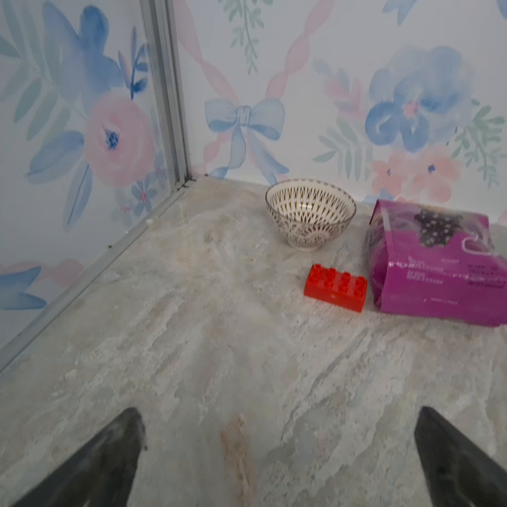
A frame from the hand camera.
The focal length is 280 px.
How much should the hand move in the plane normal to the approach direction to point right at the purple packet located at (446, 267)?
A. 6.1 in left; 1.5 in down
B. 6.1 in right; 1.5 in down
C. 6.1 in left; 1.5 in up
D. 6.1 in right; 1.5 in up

B

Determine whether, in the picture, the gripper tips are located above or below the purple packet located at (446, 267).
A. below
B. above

A

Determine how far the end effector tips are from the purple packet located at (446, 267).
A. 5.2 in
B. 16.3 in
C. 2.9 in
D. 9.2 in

D

